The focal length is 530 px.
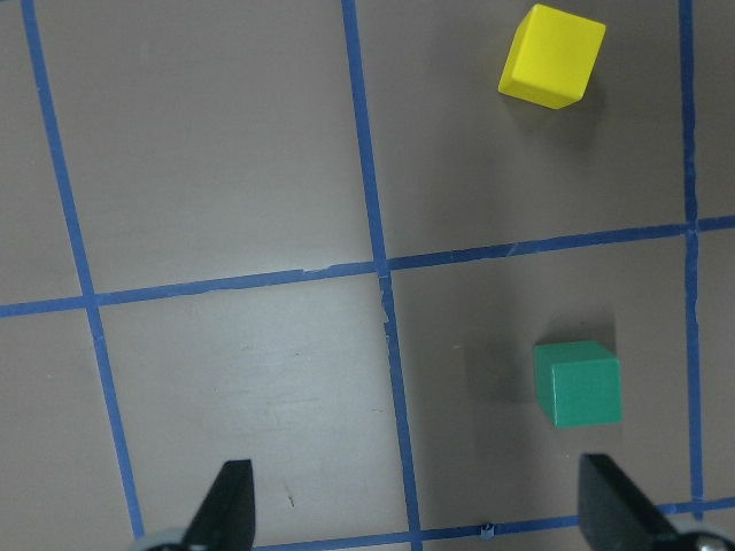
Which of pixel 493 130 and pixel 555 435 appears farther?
pixel 555 435

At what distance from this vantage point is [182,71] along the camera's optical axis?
401 millimetres

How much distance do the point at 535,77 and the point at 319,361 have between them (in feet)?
0.87

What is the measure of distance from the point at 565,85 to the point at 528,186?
82mm

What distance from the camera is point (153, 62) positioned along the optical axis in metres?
0.40

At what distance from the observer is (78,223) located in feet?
1.39

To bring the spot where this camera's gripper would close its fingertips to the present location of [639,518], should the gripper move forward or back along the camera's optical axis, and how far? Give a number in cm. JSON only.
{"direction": "back", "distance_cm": 4.8}

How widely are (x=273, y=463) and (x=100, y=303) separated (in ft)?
0.64

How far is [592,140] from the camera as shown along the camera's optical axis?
403 millimetres

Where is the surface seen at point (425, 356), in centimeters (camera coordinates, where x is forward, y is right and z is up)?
(43.4, 4.3, -6.7)

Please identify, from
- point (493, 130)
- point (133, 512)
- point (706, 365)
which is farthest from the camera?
point (133, 512)

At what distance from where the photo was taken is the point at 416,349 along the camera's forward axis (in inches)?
17.04

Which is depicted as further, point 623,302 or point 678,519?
point 678,519

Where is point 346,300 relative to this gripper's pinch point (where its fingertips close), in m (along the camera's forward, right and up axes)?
(0.267, -0.033, 0.038)

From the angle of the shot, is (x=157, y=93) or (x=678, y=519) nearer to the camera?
(x=157, y=93)

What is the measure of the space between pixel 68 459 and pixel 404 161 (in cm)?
38.2

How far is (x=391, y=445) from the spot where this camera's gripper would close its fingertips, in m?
0.30

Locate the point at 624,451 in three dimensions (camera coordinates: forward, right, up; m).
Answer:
(0.443, 0.210, -0.148)

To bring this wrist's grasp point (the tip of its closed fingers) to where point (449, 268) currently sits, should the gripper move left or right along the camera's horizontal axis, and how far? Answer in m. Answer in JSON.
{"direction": "right", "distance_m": 0.049}

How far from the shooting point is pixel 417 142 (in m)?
0.41

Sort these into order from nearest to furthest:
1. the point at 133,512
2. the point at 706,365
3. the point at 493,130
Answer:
the point at 493,130 → the point at 706,365 → the point at 133,512

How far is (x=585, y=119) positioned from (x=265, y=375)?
322 mm

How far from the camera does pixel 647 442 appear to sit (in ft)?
1.45

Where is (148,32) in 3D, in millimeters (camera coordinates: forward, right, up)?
(397, -168, 181)

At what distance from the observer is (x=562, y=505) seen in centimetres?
45.3

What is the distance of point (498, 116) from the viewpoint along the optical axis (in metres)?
0.40

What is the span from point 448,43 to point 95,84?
269mm
